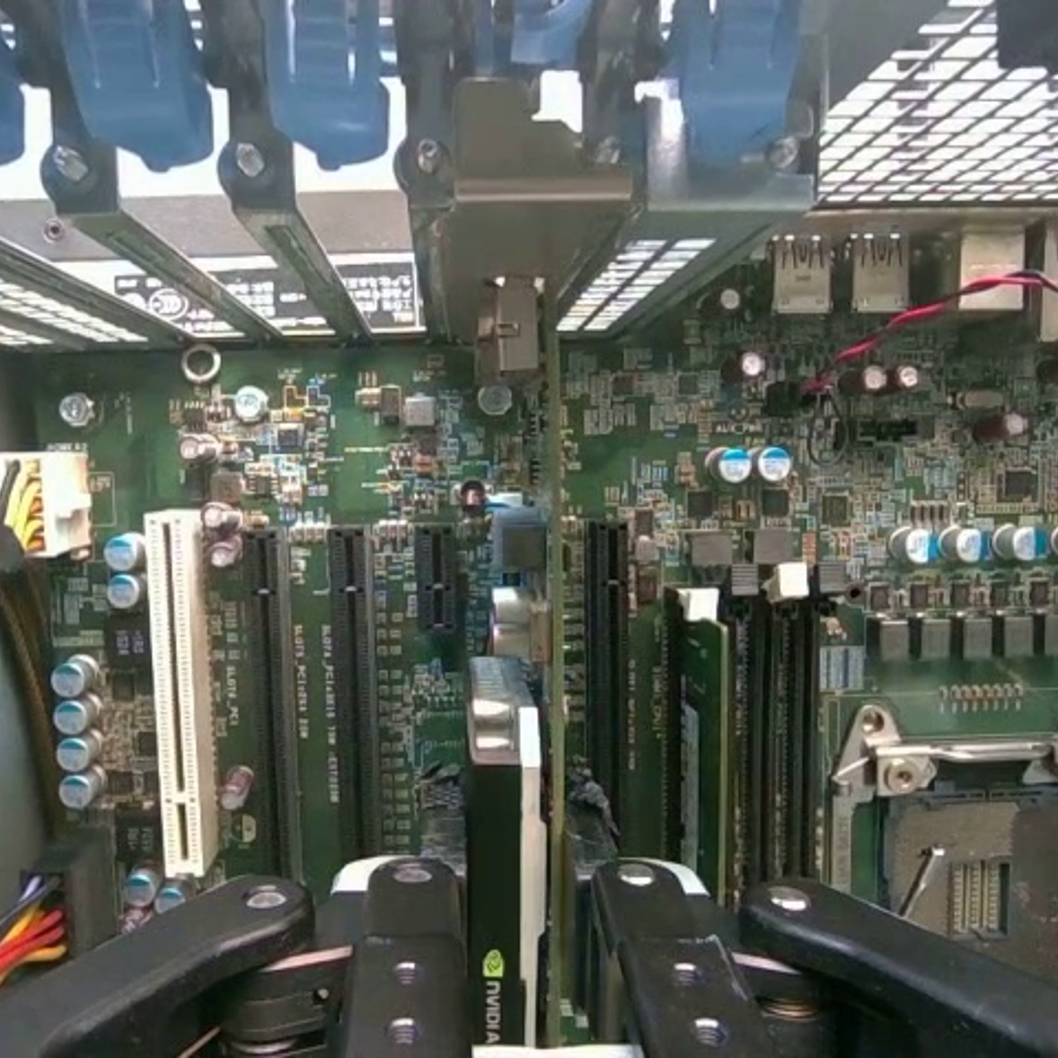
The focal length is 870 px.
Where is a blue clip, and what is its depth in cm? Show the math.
Position in the image: (126, 78)
Edge pixels: (76, 94), (198, 64)
Size in the image = √((198 - 76)² + (94 - 64)²) = 126 px
True size ≈ 1.2 cm
Depth = focal length × true size / size in the image = 870 × 1.2 / 126 = 8.3 cm
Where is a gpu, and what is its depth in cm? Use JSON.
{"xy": [508, 794], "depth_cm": 12.6}
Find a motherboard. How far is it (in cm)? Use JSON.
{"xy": [355, 439], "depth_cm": 20.9}
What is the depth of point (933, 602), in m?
0.214
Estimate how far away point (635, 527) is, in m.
0.212
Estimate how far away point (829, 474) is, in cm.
21.2
